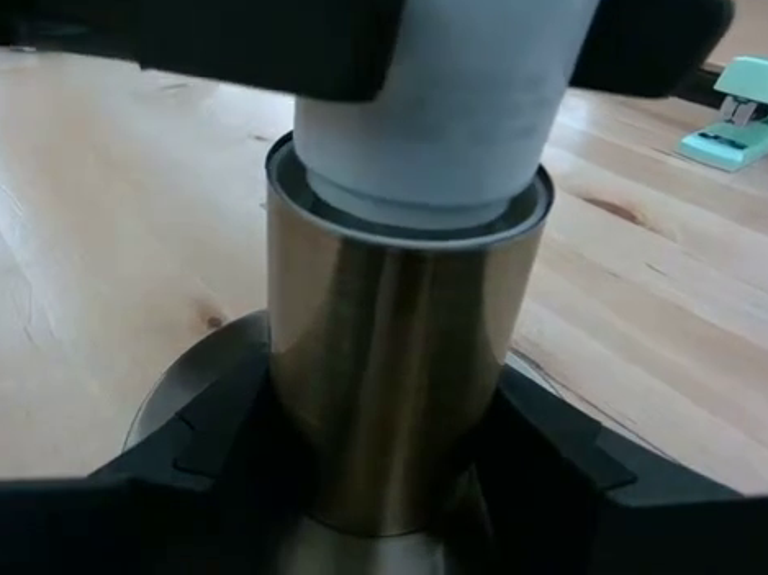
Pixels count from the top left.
The distance from the fingertips to the brass socket seen at (398,313) is 0.048m.
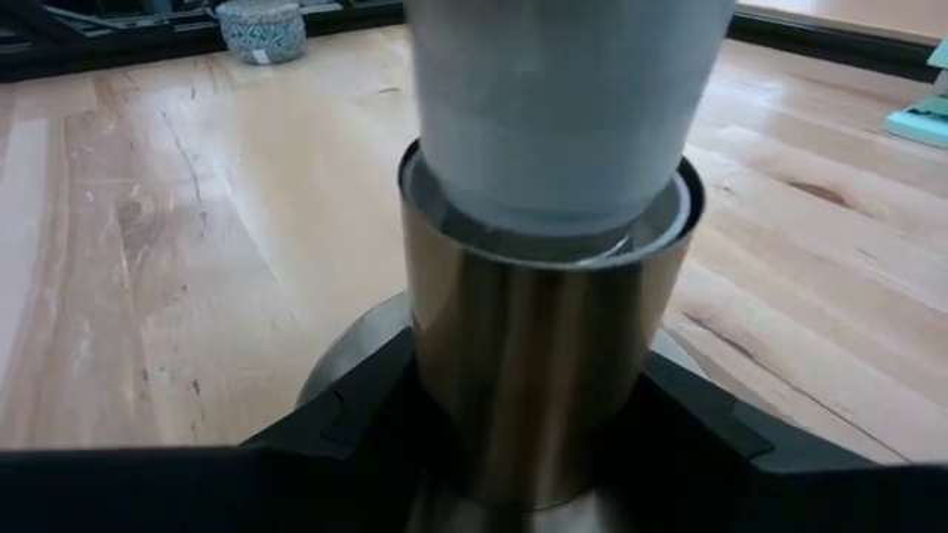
The distance from the fingertips to the brass-coloured socket seen at (547,348) is 0.048m.
